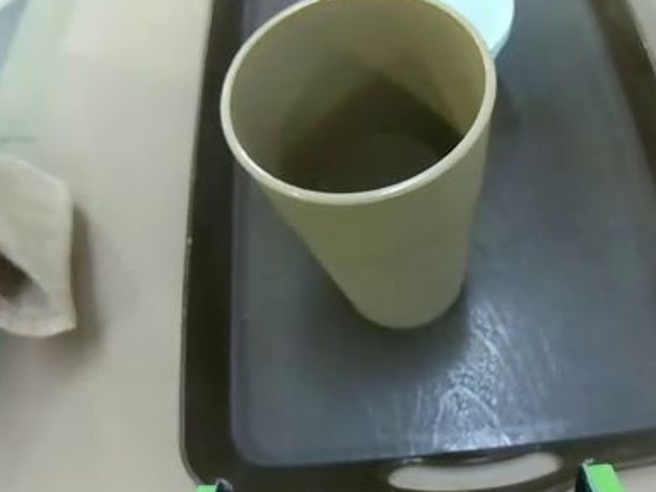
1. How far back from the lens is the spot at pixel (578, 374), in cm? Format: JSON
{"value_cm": 29.3}
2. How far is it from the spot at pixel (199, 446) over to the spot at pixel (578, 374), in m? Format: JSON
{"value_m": 0.197}
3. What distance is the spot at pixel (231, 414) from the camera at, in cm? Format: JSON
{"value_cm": 31.8}
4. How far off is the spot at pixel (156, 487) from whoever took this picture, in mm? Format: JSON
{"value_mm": 311}
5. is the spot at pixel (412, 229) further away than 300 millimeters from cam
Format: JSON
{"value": false}
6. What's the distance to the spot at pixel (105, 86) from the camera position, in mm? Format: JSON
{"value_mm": 451}
